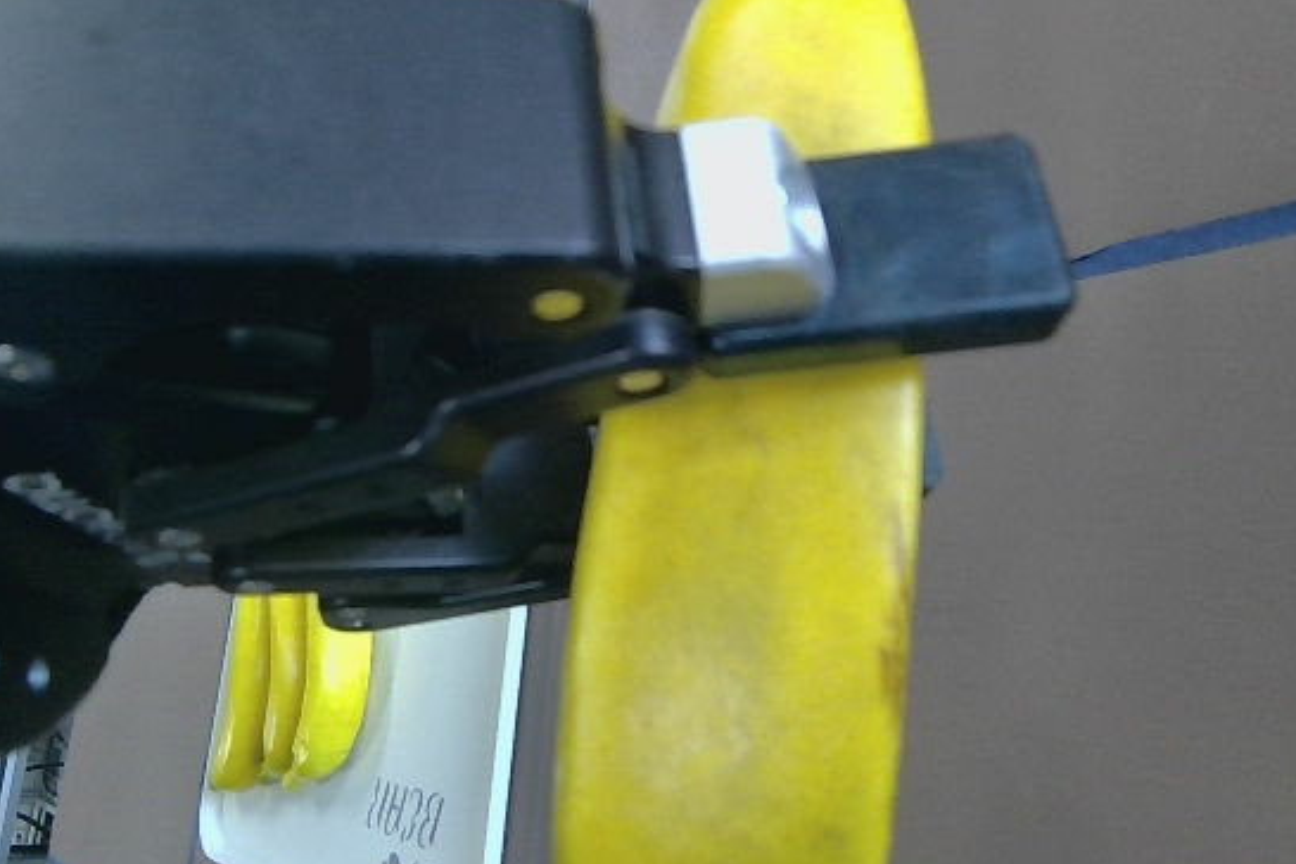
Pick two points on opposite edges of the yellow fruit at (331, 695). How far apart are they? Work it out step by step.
Physical size ≈ 3.6 cm
Endpoints: (304, 692), (365, 700)
Size in pixels = √((365 - 304)² + (700 - 692)²) = 62 px
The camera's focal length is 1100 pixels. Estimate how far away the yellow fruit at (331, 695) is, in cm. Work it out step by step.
Distance from the camera = focal length · physical size / size in pixels = 1100 · 3.6 / 62 = 63.9 cm
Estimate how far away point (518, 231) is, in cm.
9.9
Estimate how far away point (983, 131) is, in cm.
40.6
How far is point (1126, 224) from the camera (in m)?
0.35
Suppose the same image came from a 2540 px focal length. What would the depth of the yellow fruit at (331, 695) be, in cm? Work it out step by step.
Distance from the camera = focal length · physical size / size in pixels = 2540 · 3.6 / 62 = 147.5 cm
